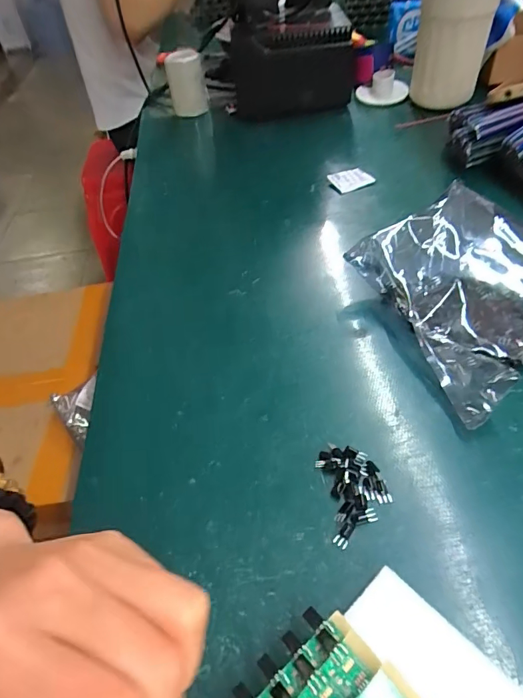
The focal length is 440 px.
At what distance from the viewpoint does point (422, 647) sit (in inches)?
6.74

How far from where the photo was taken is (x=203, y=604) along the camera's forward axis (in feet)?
0.481

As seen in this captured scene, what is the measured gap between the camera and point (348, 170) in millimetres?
455

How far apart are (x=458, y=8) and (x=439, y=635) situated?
565mm

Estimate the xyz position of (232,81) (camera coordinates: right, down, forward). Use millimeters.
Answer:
(-40, -369, 609)

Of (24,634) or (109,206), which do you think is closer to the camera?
(24,634)

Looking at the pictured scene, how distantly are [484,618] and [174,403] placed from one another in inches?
7.49

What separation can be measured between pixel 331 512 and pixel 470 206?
279mm

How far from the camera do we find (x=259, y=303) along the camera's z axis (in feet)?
1.119

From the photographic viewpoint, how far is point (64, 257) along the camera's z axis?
1737mm

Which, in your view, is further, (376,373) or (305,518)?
(376,373)

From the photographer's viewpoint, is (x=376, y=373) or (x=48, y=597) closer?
(x=48, y=597)

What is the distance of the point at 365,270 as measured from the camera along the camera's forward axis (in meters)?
0.322

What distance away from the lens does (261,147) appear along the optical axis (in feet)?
2.036

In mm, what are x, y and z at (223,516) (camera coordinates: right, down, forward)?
(-19, 85, 225)

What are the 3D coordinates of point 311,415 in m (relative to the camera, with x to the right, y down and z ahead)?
(0.030, 0.040, 0.263)

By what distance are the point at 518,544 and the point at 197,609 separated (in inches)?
6.03

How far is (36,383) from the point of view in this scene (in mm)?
947

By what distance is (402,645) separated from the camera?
173 mm

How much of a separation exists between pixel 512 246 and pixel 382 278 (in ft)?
0.302

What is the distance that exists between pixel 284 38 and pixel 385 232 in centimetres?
34.3

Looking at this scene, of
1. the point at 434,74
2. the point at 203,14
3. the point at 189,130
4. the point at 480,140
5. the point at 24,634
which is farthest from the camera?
the point at 203,14

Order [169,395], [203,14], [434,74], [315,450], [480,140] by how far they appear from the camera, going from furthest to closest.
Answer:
[203,14]
[434,74]
[480,140]
[169,395]
[315,450]
